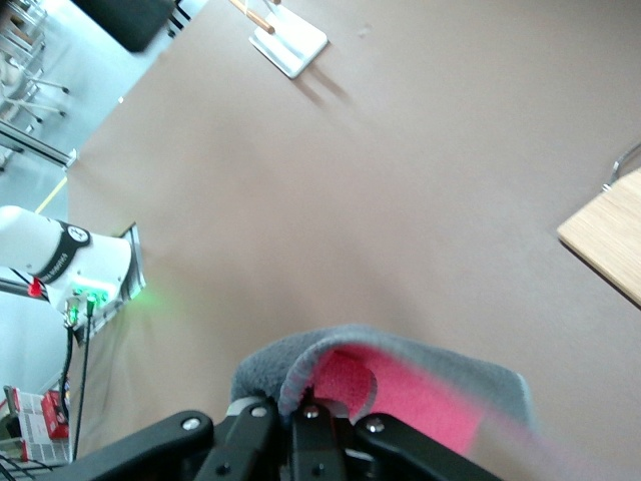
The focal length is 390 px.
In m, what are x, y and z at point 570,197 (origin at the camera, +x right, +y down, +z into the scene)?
(0.267, -0.048, 0.415)

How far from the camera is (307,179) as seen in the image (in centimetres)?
64.1

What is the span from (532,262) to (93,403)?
31.01 inches

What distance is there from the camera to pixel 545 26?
1.668 ft

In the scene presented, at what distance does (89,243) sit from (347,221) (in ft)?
1.890

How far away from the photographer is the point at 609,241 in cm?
36.9

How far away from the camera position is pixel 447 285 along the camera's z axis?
0.452m

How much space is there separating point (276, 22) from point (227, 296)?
2.072 feet

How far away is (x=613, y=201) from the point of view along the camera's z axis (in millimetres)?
377

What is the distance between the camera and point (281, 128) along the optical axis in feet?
2.398

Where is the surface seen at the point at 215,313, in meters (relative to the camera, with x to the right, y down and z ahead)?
(-0.178, 0.118, 0.642)

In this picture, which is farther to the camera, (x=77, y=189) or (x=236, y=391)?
(x=77, y=189)

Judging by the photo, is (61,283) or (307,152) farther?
(61,283)

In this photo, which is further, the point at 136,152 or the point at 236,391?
the point at 136,152

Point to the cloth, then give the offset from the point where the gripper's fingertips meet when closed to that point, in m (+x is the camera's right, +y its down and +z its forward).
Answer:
(400, 377), offset (0.044, -0.002, 0.002)

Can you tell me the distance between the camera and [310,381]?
129 mm

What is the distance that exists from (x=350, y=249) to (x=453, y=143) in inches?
7.81

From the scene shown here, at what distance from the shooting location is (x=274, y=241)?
0.630 m
